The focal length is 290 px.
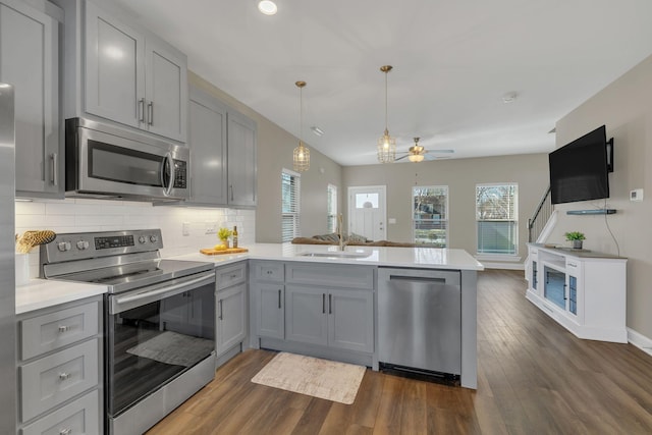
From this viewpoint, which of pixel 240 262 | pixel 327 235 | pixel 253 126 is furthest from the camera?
pixel 327 235

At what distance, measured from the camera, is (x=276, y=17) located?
7.07 feet

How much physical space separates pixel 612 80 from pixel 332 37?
10.7 ft

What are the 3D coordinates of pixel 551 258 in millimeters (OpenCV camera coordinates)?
(2995, 541, 3857)

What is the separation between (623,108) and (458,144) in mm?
2774

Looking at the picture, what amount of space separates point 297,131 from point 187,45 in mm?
2602

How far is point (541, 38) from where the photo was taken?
242cm

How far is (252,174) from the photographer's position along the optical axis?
3.29 meters

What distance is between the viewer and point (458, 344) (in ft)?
7.04

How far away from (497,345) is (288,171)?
377cm

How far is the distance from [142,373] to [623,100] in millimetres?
4993

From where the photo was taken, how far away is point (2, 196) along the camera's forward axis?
1.04m

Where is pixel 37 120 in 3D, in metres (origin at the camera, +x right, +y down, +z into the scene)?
(-1.51, -0.51, 1.52)

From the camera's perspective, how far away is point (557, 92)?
3490mm

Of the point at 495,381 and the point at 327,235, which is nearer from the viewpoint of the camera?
the point at 495,381

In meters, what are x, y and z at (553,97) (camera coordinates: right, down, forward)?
(2.84, -1.50, 3.63)

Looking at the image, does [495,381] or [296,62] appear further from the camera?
[296,62]

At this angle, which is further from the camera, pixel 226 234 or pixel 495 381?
pixel 226 234

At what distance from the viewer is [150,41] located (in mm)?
2082

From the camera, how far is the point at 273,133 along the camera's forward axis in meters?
4.50

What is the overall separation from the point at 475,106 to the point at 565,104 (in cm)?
118

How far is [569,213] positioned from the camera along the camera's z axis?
401cm

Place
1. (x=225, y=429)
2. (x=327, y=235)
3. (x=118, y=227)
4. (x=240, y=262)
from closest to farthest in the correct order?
(x=225, y=429)
(x=118, y=227)
(x=240, y=262)
(x=327, y=235)
